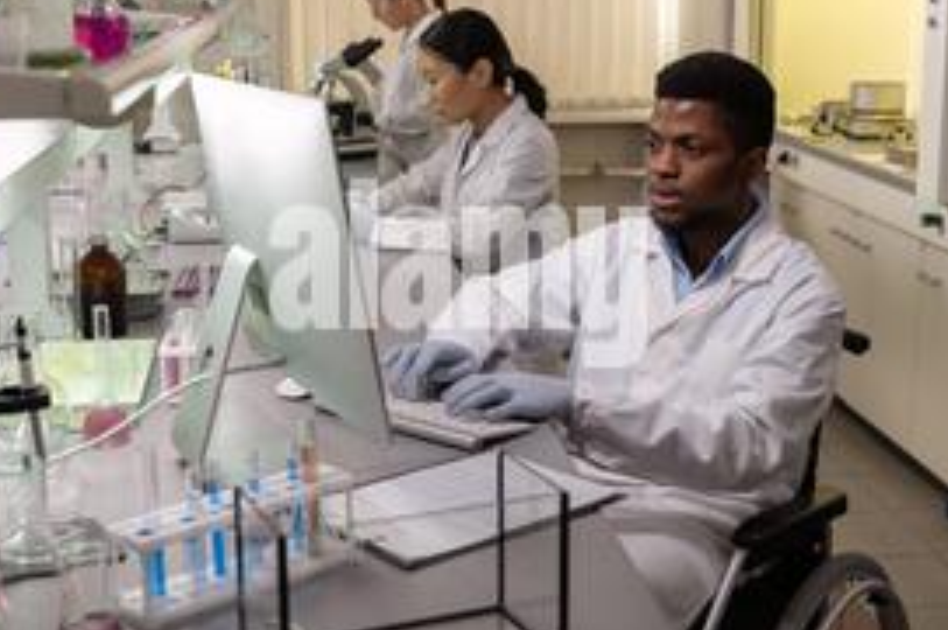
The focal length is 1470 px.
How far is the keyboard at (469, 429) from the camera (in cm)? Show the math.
Opposite edges: (387, 401), (529, 433)
Real size: about 19.6 cm
Size in pixels = sqrt((529 - 387)^2 + (433 - 401)^2) = 146 px
Distance from the camera = focal length * real size / size in pixels = 1470 * 19.6 / 146 = 197.3 cm
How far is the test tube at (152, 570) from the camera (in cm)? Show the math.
Opposite edges: (147, 528), (153, 603)
Real size: about 7.2 cm
Size in pixels = sqrt((153 - 147)^2 + (603 - 528)^2) = 75 px
Distance from the camera = focal length * real size / size in pixels = 1470 * 7.2 / 75 = 141.1 cm
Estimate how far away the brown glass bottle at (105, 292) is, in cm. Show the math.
Opposite edges: (104, 239), (109, 336)
Real size: about 16.6 cm
Size in pixels = sqrt((109 - 104)^2 + (336 - 239)^2) = 97 px
Distance from the camera = focal length * real size / size in pixels = 1470 * 16.6 / 97 = 251.6 cm
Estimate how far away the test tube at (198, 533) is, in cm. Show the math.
Opposite edges: (196, 482), (196, 590)
Real size: about 10.8 cm
Size in pixels = 590 - 482 = 108 px
Distance from the camera = focal length * real size / size in pixels = 1470 * 10.8 / 108 = 147.0 cm
